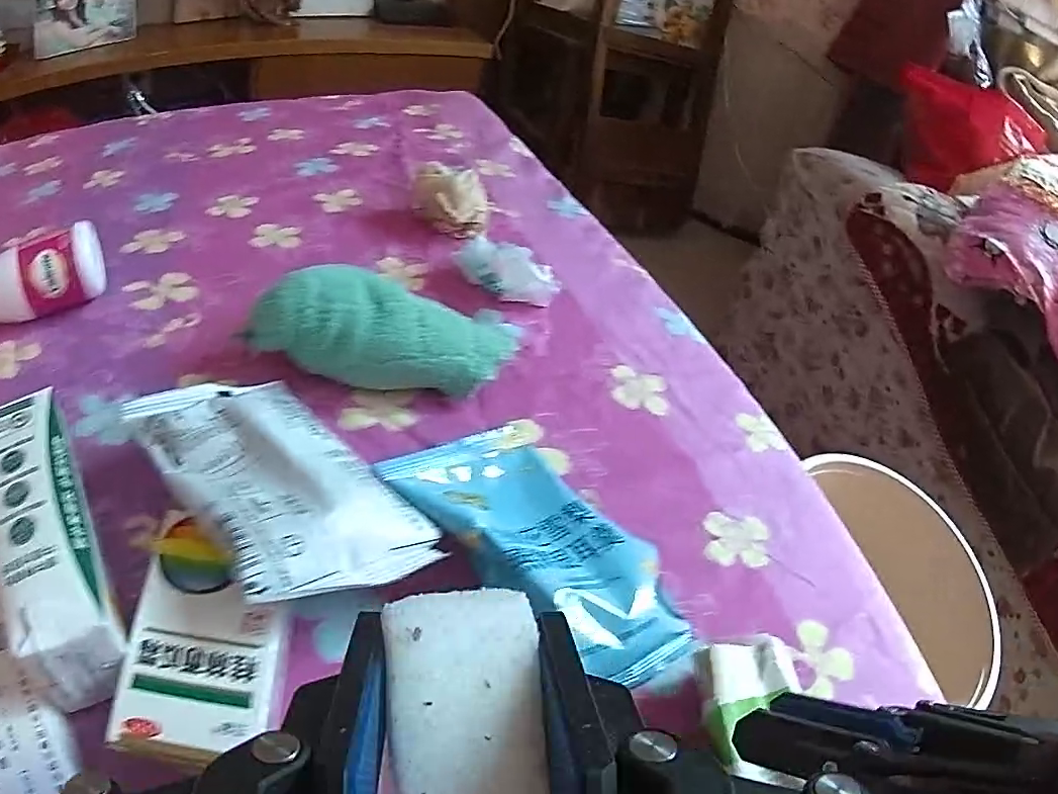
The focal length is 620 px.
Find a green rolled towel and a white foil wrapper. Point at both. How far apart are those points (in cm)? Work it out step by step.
Green rolled towel: at (385, 330), depth ≈ 28.6 cm
White foil wrapper: at (284, 487), depth ≈ 21.3 cm
Gap in the image plane ≈ 7.7 cm
Depth gap = 28.6 − 21.3 = 7.3 cm
Straight-line distance = √(gap in the image plane² + depth gap²) = √(7.7² + 7.3²) = 10.6 cm
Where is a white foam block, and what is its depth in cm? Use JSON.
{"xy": [471, 750], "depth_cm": 9.7}
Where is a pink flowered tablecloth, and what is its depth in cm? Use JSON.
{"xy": [658, 304], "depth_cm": 41.2}
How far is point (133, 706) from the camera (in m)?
0.166
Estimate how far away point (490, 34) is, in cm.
141.2
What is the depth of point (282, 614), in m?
0.199
